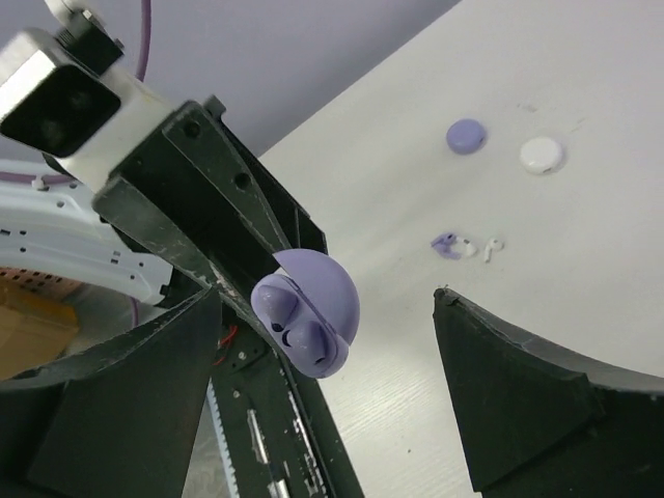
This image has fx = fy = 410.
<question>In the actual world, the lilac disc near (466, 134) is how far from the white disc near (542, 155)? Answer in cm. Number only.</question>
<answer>10.2</answer>
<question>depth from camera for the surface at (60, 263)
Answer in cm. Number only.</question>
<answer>43.7</answer>
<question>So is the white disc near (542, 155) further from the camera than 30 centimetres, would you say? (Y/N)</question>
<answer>Y</answer>
